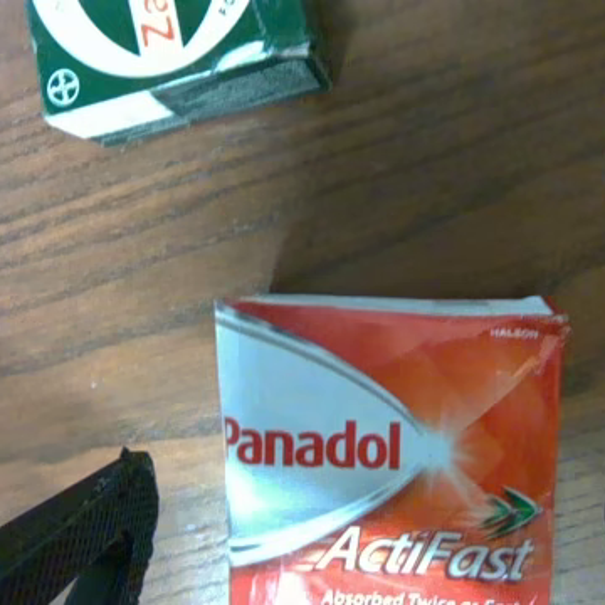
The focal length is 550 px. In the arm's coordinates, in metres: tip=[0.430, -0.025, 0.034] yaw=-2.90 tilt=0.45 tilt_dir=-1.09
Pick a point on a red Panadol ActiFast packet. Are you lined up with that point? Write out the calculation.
Red Panadol ActiFast packet: at (392, 394)
Spot straight below the gripper: (385, 485)
Offset right in the image ≈ 0.001 m
Offset up in the image ≈ 0.016 m
Image right, in the arm's axes = (cos(yaw), sin(yaw)) = (cos(-2.90), sin(-2.90)) = (-0.971, -0.239)
Image up, in the arm's axes = (-sin(yaw), cos(yaw)) = (0.239, -0.971)
Move = offset right × image right + offset up × image up = 0.001 × (-0.971, -0.239) + 0.016 × (0.239, -0.971) = (0.003, -0.016) m
Target = tip + move = (0.430, -0.025) + (0.003, -0.016) = (0.433, -0.041) m
Distance to move = √(0.003² + (-0.016)²) = 0.016 m
Lined up (within 0.02 m)? 0.016 < 0.02, so yes
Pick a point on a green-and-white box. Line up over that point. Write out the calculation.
Green-and-white box: at (153, 64)
Spot straight below the gripper: (385, 485)
Offset right in the image ≈ -0.052 m
Offset up in the image ≈ 0.086 m
Image right, in the arm's axes = (cos(yaw), sin(yaw)) = (cos(-2.90), sin(-2.90)) = (-0.971, -0.239)
Image up, in the arm's axes = (-sin(yaw), cos(yaw)) = (0.239, -0.971)
Move = offset right × image right + offset up × image up = -0.052 × (-0.971, -0.239) + 0.086 × (0.239, -0.971) = (0.071, -0.071) m
Target = tip + move = (0.430, -0.025) + (0.071, -0.071) = (0.501, -0.096) m
Distance to move = √(0.071² + (-0.071)²) = 0.100 m
Already lined up (within 0.02 m)? 0.100 ≥ 0.02, so no
